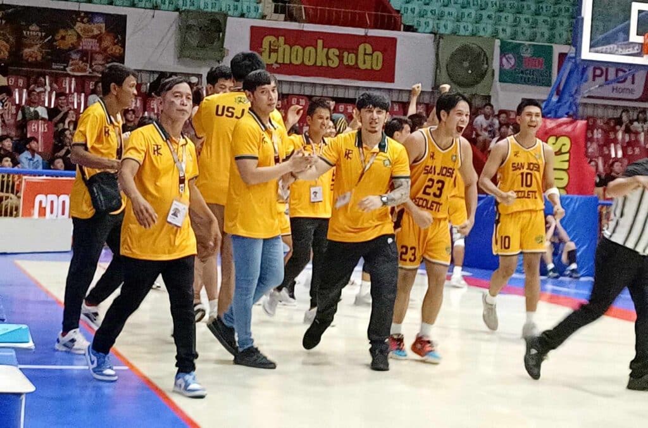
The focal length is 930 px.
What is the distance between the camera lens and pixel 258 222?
18.2ft

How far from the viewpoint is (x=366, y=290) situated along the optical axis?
358 inches

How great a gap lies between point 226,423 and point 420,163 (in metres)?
2.53

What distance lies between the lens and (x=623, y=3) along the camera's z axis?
11.7 metres

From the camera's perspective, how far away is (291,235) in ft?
26.5

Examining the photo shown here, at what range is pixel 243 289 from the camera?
5664 mm

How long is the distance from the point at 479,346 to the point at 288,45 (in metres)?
12.2

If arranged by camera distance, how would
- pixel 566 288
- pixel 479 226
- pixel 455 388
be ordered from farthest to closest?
1. pixel 479 226
2. pixel 566 288
3. pixel 455 388

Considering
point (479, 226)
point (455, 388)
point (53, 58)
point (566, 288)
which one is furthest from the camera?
point (53, 58)

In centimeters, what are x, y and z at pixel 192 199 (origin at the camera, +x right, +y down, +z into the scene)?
(-75, -8, 532)

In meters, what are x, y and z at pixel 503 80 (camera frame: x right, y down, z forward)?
(3.77, -2.80, 19.58)

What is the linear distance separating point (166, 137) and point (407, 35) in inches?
568

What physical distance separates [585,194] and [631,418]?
8.90 meters

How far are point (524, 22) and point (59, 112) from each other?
10.2 m

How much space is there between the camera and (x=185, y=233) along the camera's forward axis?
5.00 m

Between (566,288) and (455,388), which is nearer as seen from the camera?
(455,388)

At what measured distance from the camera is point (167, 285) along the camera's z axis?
5.02m

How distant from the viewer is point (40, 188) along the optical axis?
12.4 metres

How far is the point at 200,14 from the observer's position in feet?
58.3

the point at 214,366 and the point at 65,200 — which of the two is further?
the point at 65,200

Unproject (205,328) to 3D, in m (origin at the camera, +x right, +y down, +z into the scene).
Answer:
(-0.92, 0.89, 7.25)

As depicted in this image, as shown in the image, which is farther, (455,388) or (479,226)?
(479,226)

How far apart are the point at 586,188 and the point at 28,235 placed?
7.87m
